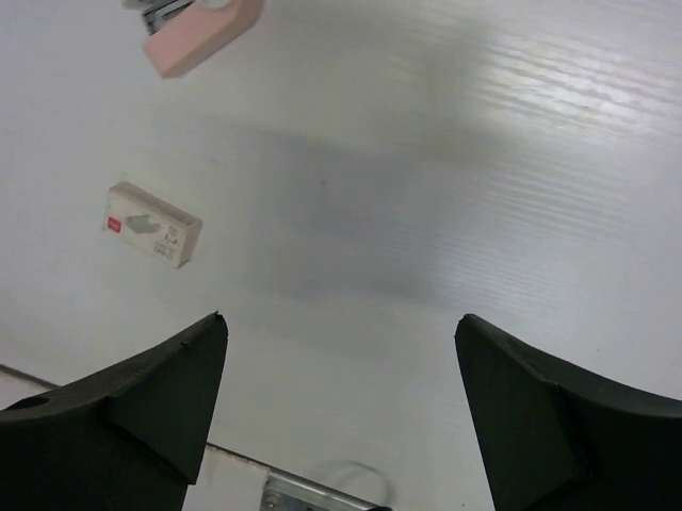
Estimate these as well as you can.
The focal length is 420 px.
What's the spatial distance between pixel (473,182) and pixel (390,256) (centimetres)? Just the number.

6

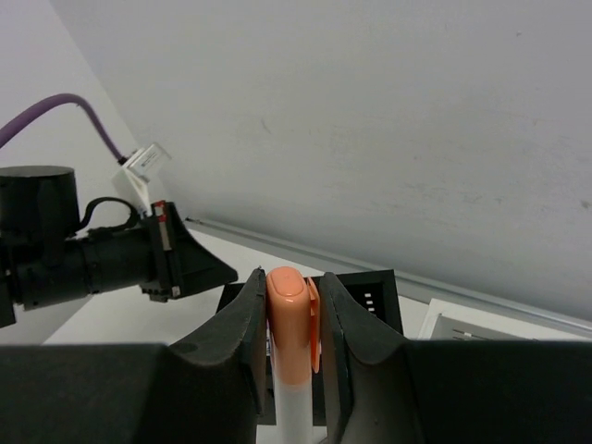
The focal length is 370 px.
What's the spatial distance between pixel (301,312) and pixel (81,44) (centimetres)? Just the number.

75

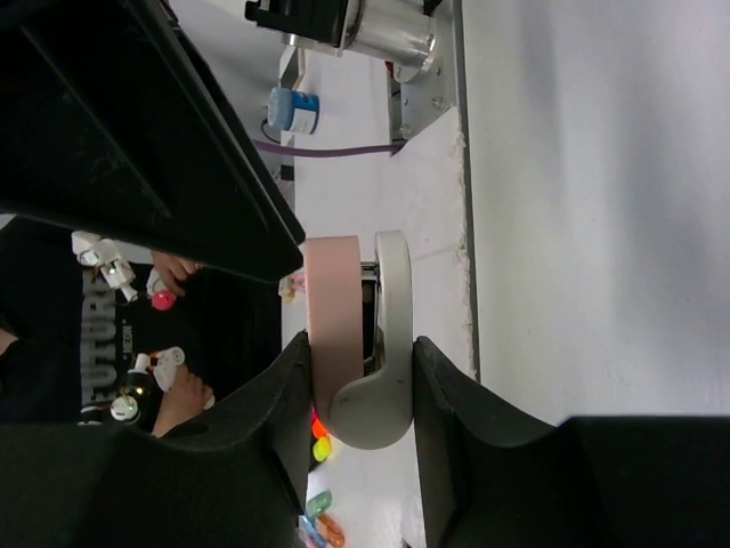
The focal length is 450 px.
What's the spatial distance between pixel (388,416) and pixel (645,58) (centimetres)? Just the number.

24

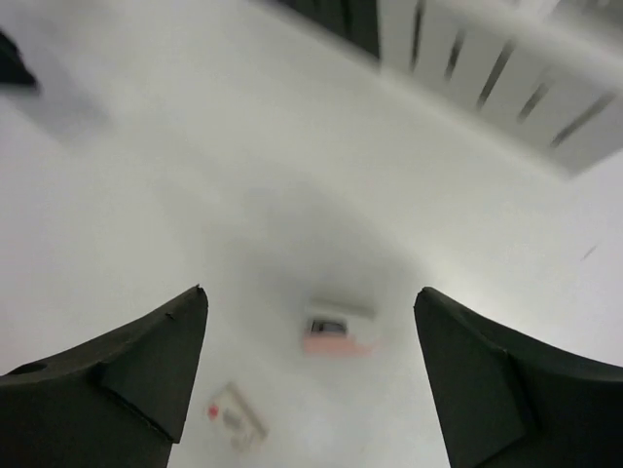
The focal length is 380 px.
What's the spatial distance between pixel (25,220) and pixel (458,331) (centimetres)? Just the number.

47

